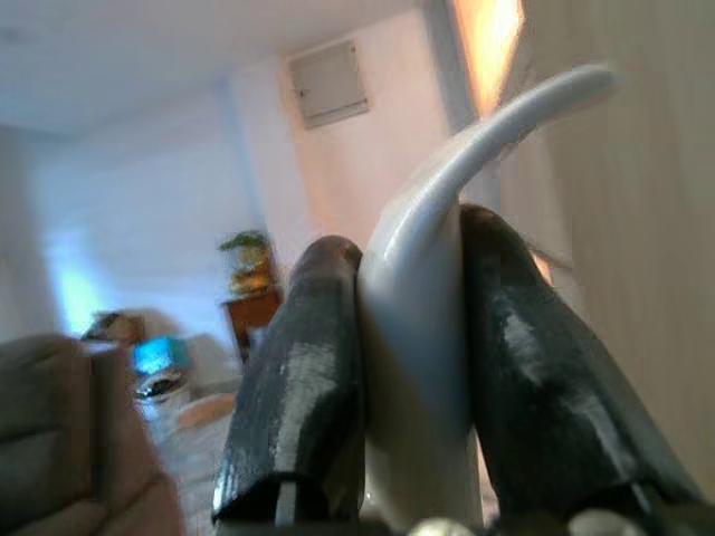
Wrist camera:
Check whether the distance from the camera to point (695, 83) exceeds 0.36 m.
Yes
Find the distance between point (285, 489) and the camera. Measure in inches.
I'd say 3.3 in.
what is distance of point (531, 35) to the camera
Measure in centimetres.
Around 79.4 cm.
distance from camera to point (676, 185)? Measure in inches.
Maybe 29.7 in.
